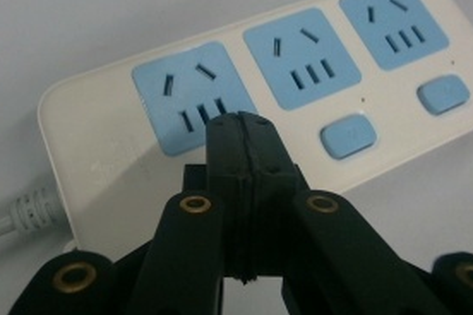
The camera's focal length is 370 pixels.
With pixel columns counted from the left edge, is the centre column minus the power strip's column positive or negative?
a) positive
b) negative
b)
On which side should I place a label so it stays clear of the power strip, left or right?
a) left
b) right
a)
